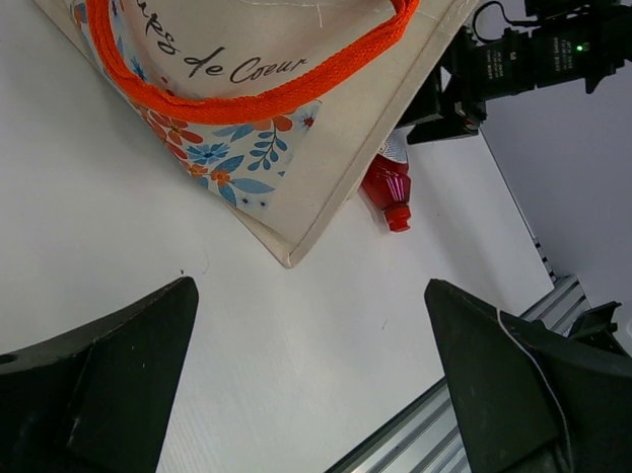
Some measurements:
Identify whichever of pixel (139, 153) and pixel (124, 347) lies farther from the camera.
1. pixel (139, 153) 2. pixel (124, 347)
1.
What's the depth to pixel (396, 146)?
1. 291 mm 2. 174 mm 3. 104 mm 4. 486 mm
4.
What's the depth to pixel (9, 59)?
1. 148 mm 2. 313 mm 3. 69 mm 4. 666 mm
2.
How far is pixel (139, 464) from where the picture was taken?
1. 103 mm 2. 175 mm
1.
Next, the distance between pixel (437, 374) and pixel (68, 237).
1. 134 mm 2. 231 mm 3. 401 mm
3.
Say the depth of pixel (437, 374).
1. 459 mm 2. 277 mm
1.
